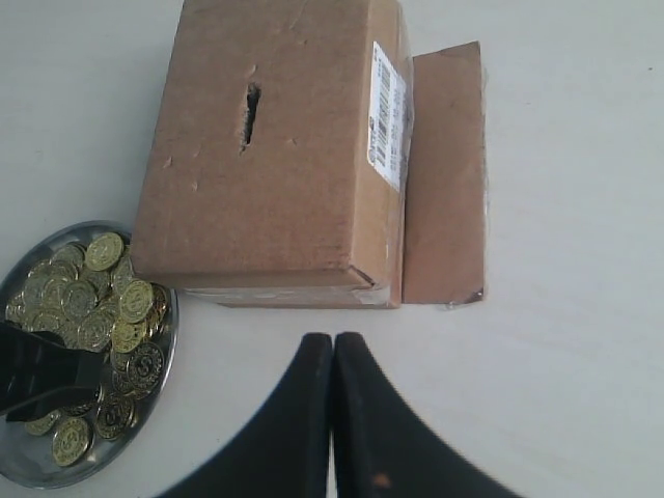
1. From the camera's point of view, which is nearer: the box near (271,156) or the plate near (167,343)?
The box
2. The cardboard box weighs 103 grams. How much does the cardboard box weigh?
103 grams
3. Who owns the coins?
I can't tell from the photo who owns the coins.
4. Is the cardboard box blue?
No, the cardboard box is brown.
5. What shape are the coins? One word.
Round
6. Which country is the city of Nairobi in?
Kenya
